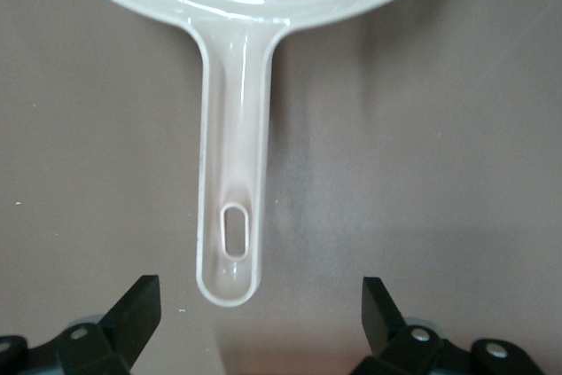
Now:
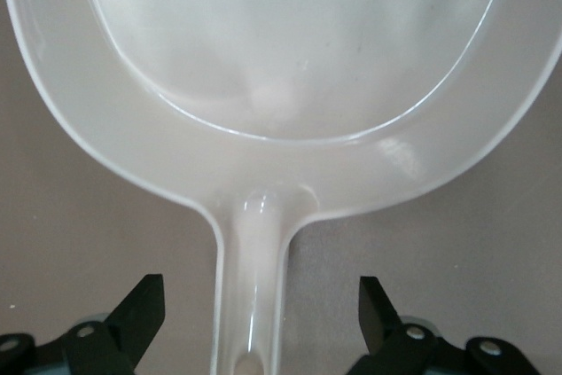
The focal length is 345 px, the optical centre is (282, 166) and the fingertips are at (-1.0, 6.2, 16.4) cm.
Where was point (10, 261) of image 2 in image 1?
[13, 157]
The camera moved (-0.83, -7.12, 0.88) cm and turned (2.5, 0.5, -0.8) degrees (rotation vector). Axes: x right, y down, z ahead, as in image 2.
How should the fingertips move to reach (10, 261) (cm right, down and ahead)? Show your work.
In image 1: (13, 157)
Lens distortion: small
With the camera's turn undone = (13, 157) rotated by (-2.5, -0.5, 0.8) degrees = (8, 168)
Parallax in y = 168 - 261 = -93 px
Pixels from centre = 168 - 166 = 2 px
Depth = (focal length * move down - pixels from centre * move ahead) / parallax = (345 * (-7.12) - 2 * 0.88) / (-93) = (-2456.4 - 1.76) / (-93) = -2458.16 / (-93) = 26.4 cm
Right of the camera ≈ -21.1 cm
Down from the camera ≈ 7.4 cm
From the fingertips = (right, down, depth) - fingertips = (-21.1, 7.4, 26.4) - (-1.0, 6.2, 16.4) = (-20.1, 1.2, 10.0) cm
Would closing now pinch that exact spot? no
